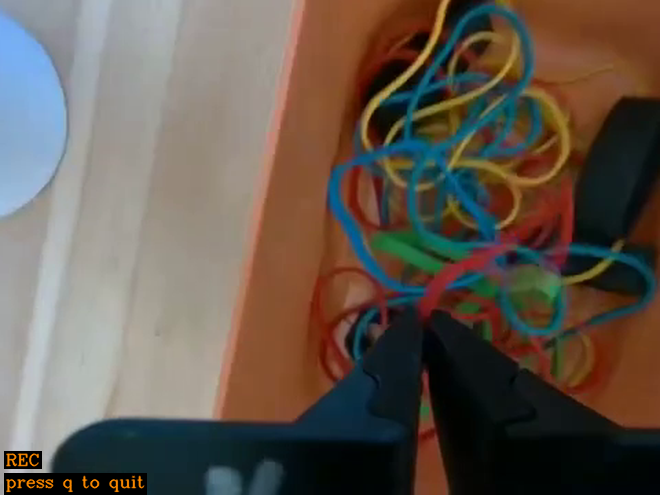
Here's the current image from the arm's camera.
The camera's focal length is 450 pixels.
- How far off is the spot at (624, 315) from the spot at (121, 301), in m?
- approx. 0.217 metres
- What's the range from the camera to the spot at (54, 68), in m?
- approx. 0.215 metres
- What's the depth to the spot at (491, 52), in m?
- approx. 0.162 metres
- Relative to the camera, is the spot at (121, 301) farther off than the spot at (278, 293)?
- yes
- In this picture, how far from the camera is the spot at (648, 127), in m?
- approx. 0.152 metres
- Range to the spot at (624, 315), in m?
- approx. 0.161 metres
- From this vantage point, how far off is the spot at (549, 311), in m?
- approx. 0.160 metres
